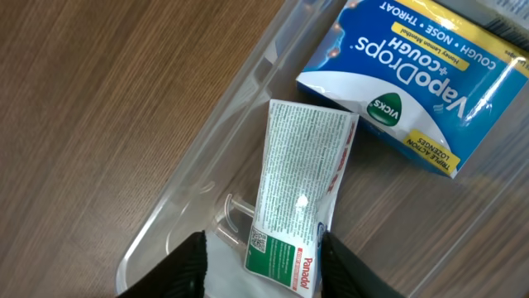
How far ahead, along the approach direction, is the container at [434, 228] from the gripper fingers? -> approx. 78 mm
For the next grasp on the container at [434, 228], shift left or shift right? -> right
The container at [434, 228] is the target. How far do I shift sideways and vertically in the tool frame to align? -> 124 mm to the right and 65 mm down
